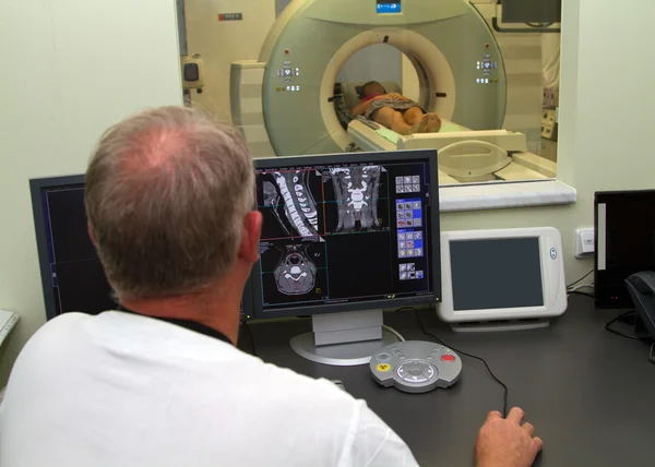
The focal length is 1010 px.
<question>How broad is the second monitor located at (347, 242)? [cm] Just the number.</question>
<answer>47</answer>
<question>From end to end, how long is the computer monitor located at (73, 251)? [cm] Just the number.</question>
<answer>53</answer>
